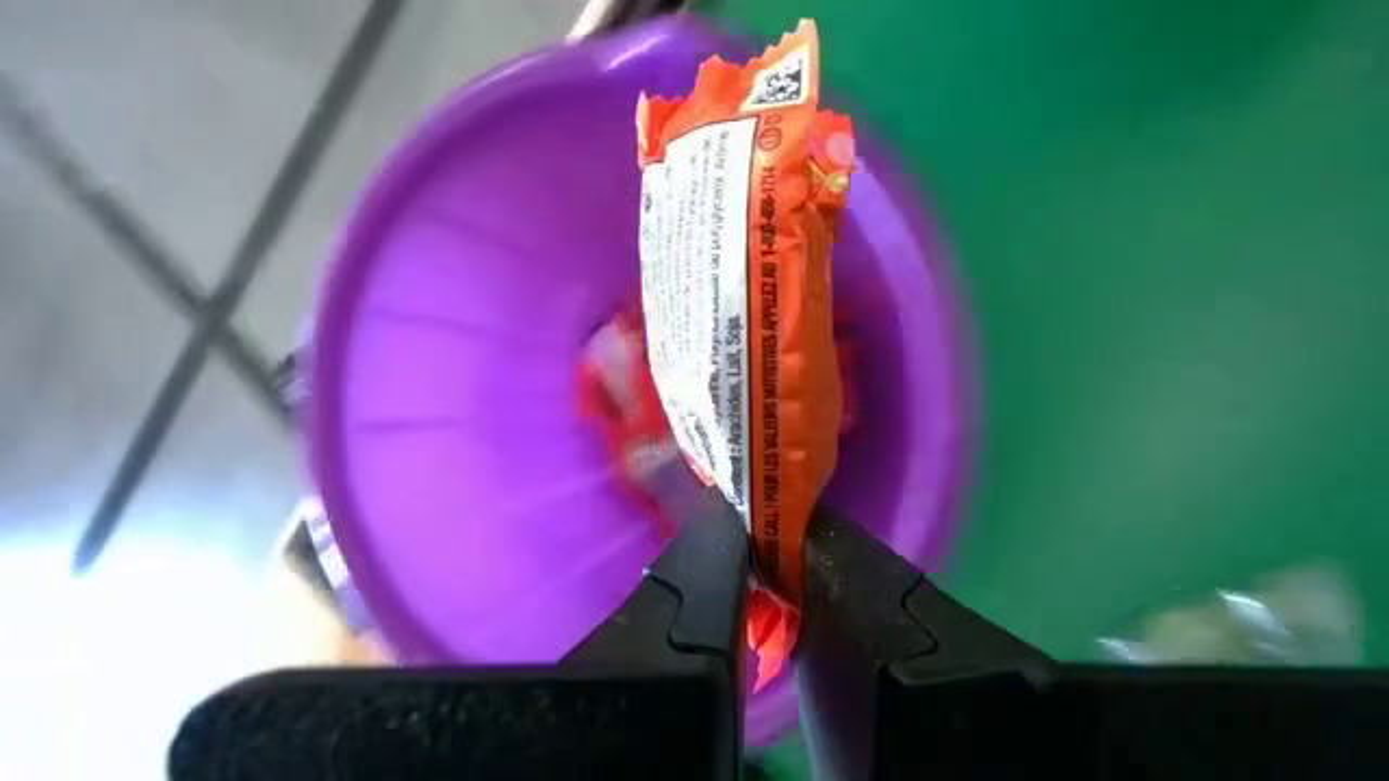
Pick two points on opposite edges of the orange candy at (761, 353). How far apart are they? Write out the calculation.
Real size ≈ 2.6 cm
Edges: (647, 353), (836, 353)
Apparent size = 836 - 647 = 189 px
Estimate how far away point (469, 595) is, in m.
0.198
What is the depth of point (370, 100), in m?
1.388
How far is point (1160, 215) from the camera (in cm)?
23.7
